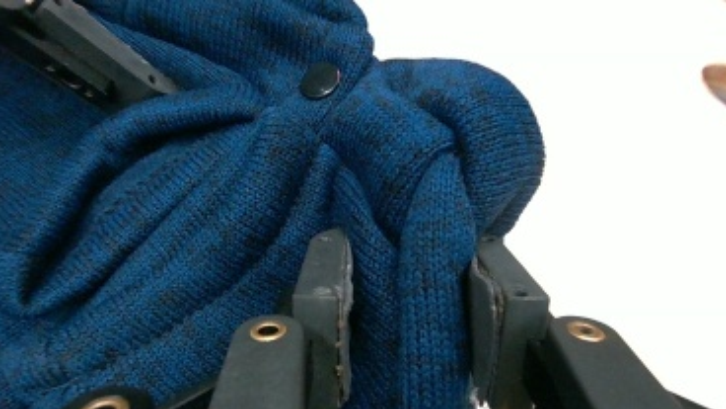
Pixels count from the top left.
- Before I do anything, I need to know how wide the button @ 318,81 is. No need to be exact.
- roughly 1 cm
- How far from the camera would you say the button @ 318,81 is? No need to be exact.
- roughly 11 cm
